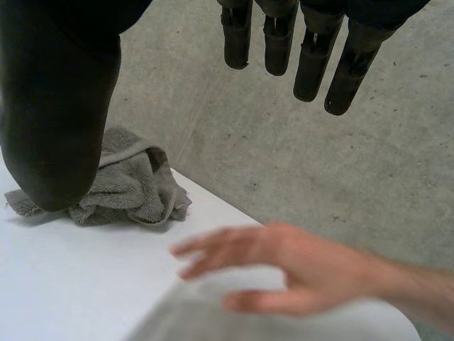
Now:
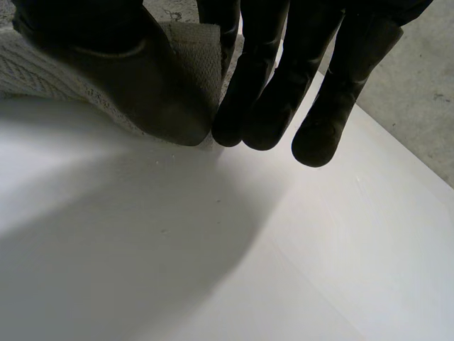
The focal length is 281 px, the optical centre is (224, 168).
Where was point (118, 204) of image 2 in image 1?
out of view
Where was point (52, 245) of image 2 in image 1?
out of view
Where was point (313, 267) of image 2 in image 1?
out of view
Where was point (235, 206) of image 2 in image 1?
out of view
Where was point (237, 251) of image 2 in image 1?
out of view
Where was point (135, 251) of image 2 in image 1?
out of view
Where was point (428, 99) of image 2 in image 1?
[329, 221]
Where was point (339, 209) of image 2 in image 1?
out of view
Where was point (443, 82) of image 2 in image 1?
[335, 207]
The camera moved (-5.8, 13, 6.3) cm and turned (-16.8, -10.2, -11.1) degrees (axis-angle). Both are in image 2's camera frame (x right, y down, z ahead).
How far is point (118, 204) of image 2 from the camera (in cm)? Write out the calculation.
In image 1: out of view, so can't triangulate
Estimated depth ≈ 21.6 cm
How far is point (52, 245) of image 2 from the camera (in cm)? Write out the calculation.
In image 1: out of view, so can't triangulate
Estimated depth ≈ 18.1 cm
